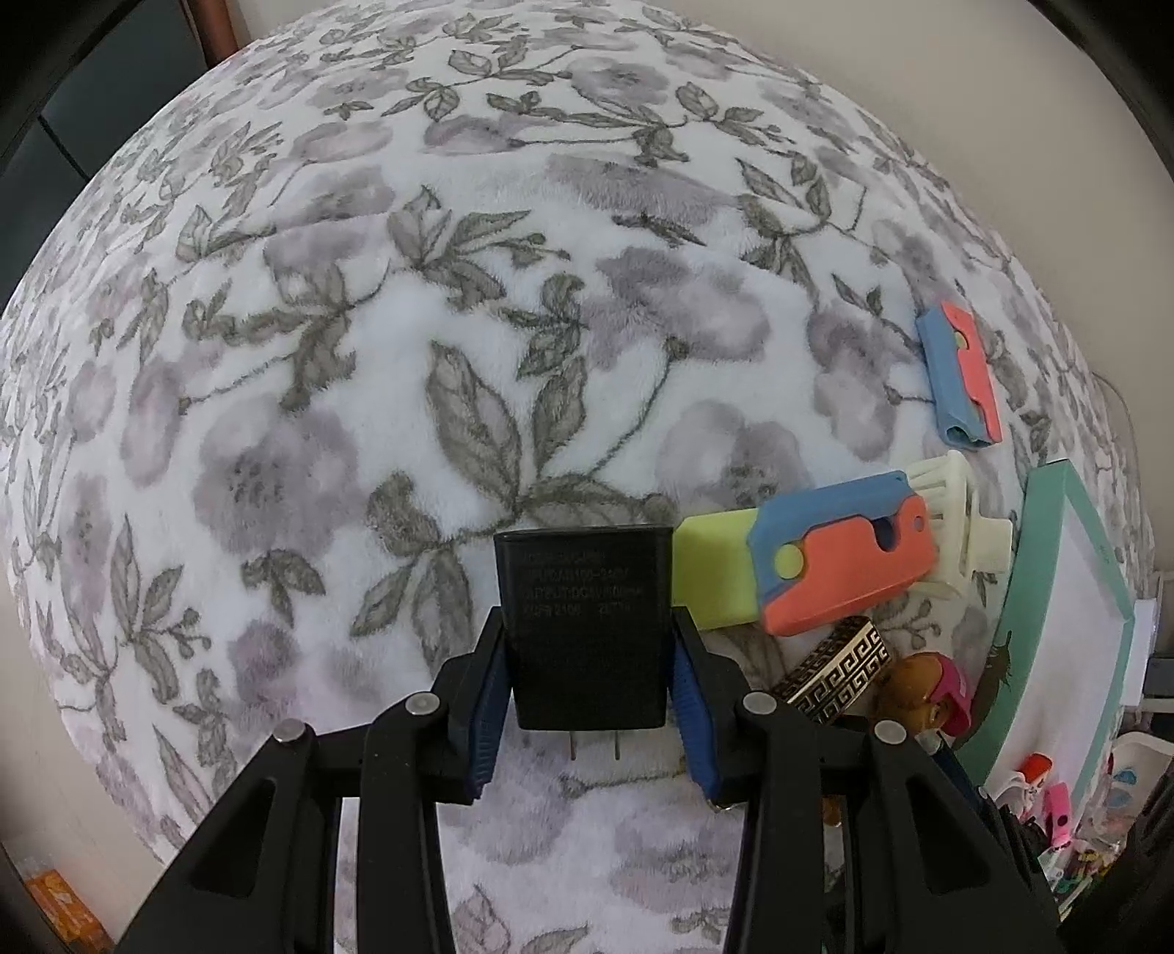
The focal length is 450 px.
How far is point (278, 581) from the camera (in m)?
0.121
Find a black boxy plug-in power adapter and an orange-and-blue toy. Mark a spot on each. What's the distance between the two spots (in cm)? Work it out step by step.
Black boxy plug-in power adapter: at (585, 597), depth ≈ 10.0 cm
Orange-and-blue toy: at (833, 551), depth ≈ 12.2 cm
Offset across the image ≈ 7.6 cm
Depth offset = 12.2 - 10.0 = 2.2 cm
Distance = √(offset across the image² + depth offset²) = √(7.6² + 2.2²) = 7.9 cm
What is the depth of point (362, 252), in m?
0.141
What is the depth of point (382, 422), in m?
0.133
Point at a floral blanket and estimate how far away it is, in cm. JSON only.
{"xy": [434, 276], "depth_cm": 14.2}
